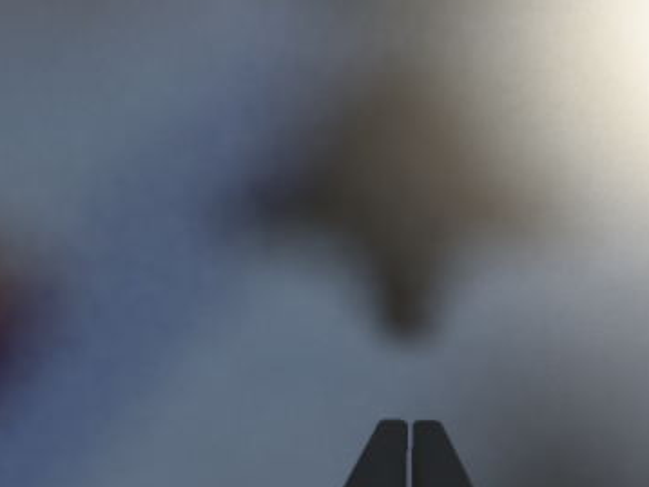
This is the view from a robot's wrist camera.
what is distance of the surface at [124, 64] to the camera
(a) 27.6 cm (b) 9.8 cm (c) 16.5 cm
(b)

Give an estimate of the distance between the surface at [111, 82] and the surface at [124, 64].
0.3 cm

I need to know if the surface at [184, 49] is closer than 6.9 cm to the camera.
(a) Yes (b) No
(b)

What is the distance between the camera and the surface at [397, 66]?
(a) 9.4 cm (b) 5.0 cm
(a)

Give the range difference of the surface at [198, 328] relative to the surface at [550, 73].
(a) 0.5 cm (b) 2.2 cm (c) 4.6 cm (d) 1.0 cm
(b)

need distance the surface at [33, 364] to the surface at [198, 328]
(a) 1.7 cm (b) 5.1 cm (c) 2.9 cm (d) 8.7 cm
(c)

